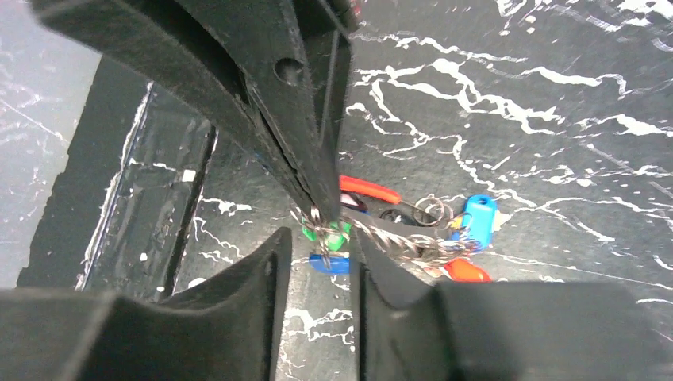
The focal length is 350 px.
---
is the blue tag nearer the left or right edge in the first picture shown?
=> right
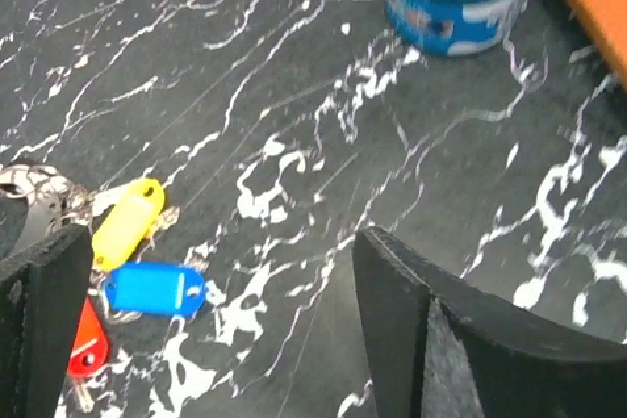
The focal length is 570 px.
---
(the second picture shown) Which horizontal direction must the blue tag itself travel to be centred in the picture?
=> right
